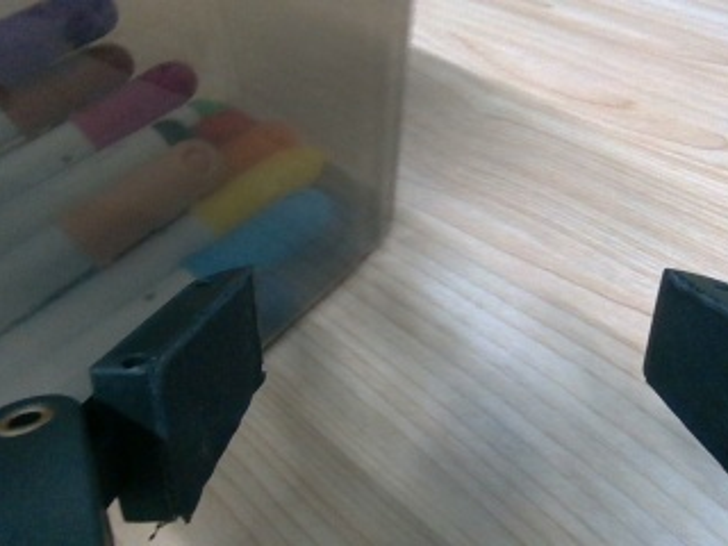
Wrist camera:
Identify whichever of point (522, 46) and point (588, 369) lies farther from the camera.
Answer:
point (522, 46)
Identify whichever of point (335, 419) and point (499, 224) lies farther from the camera.
Answer:
point (499, 224)
Identify whichever of point (415, 194) and point (305, 342) lies farther from the camera.
Answer:
point (415, 194)
what depth is point (433, 342) at
A rough figure will do.
Answer:
0.14 m
What is the distance between point (433, 342) and point (588, 369), measured point to point? A rough figure will do.
Answer:
0.04 m
Determine the distance from point (335, 419) to point (415, 194). A rough figure will do.
Answer:
0.09 m
